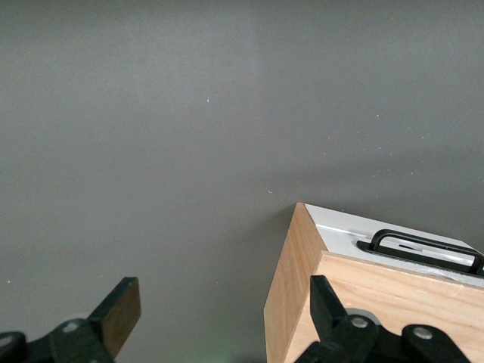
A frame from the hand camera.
How far are you from the handle? Measure from the fingertips. Answer: About 31.3 cm
